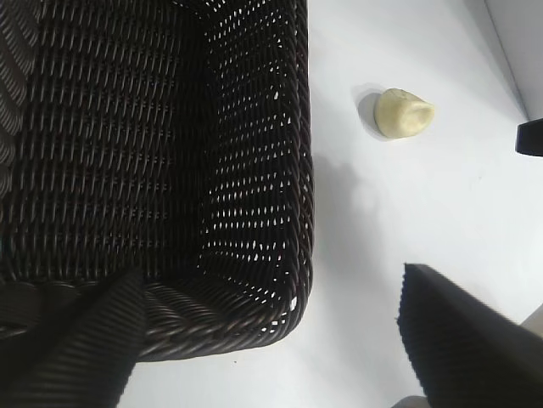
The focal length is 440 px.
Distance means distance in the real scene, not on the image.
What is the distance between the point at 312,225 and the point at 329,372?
20.7cm

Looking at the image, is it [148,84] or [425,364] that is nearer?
[425,364]

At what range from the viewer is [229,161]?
14.57 inches

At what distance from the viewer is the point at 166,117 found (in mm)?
371

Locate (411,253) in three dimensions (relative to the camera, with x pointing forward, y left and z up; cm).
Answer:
(56.3, -17.3, -7.7)

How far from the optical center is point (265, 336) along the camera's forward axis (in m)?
0.268

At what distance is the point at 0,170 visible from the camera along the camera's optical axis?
284mm

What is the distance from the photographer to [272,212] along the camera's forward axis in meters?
0.322

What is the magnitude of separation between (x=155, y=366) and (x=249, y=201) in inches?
5.65

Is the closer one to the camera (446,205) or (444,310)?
(444,310)

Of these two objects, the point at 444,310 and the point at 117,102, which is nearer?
the point at 444,310

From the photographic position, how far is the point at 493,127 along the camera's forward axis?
76.2cm

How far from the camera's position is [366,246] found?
0.520 meters

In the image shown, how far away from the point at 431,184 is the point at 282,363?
34.3cm

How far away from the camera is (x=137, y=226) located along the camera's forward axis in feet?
1.117

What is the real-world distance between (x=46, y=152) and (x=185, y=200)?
0.109 meters

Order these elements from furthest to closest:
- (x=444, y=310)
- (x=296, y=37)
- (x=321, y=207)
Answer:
1. (x=321, y=207)
2. (x=296, y=37)
3. (x=444, y=310)

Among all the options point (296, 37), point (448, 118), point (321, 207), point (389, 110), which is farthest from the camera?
point (448, 118)

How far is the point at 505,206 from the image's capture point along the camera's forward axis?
72.3cm

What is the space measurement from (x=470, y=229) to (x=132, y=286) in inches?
24.86

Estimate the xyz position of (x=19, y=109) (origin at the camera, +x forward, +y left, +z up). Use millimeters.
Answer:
(306, 178, 58)

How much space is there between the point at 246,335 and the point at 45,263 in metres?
0.148

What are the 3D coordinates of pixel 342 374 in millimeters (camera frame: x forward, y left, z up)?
(453, -68, -186)
